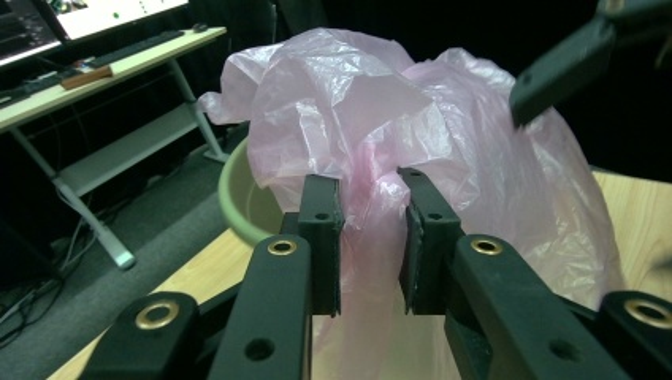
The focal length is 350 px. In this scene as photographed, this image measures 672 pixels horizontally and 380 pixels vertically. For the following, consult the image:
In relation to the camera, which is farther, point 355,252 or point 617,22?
point 617,22

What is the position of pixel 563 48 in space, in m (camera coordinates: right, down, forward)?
(0.085, -0.053, 0.128)

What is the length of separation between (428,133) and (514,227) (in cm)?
4.8

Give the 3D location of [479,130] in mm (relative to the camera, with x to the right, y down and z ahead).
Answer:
(53, -22, 127)

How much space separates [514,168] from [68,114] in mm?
2014

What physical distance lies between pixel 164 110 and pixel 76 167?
0.530 meters

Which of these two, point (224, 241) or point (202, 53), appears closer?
point (224, 241)

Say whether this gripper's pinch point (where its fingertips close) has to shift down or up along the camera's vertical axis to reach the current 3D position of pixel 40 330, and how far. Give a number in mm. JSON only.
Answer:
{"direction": "down", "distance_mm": 539}

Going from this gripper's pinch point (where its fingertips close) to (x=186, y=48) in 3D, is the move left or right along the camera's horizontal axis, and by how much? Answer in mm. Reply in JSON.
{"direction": "left", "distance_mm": 645}

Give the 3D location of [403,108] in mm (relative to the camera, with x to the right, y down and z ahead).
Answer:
(24, -29, 121)

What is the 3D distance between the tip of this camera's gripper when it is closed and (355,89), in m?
0.043

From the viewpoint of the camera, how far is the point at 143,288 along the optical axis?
1.396 m

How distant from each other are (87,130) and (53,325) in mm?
902

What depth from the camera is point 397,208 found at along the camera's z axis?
0.093 meters

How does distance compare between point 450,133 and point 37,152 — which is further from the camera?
point 37,152

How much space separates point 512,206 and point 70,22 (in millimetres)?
1918

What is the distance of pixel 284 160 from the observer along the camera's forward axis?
117 millimetres

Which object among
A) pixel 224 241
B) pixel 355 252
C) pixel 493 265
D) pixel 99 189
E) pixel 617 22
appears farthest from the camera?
pixel 99 189

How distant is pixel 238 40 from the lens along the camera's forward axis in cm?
212.2

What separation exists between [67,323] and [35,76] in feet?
3.319

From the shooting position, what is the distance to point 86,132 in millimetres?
1682

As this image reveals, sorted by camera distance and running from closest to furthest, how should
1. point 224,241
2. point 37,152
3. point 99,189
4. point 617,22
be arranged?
point 617,22, point 224,241, point 37,152, point 99,189

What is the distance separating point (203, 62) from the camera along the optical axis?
2.064 meters

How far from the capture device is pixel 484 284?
63mm

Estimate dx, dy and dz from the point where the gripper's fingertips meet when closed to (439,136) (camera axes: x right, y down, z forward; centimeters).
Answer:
(2.6, -2.5, 0.3)

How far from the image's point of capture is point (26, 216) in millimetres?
1549

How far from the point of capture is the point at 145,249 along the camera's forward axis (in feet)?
5.223
